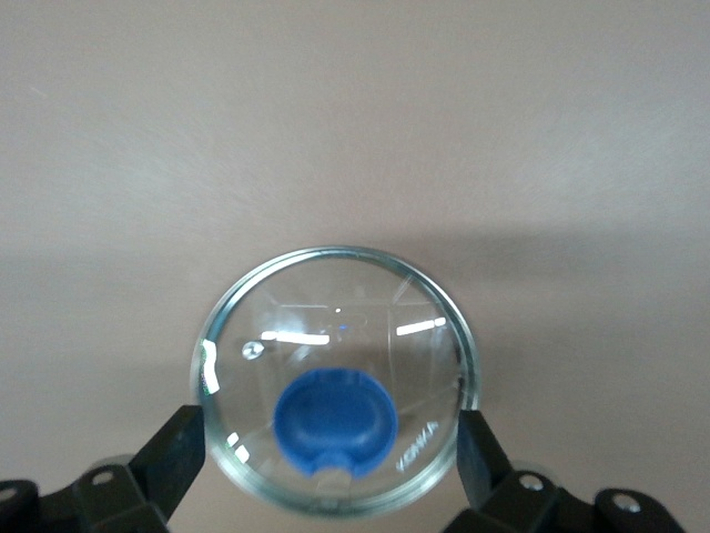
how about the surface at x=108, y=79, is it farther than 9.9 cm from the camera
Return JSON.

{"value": true}

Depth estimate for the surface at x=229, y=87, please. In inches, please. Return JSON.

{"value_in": 9.6}

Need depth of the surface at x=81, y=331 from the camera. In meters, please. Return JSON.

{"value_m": 0.259}

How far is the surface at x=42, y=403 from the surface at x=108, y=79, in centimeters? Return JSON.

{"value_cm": 20.0}

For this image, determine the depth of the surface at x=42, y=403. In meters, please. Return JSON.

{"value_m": 0.264}

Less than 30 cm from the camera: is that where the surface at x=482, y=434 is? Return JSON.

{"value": true}

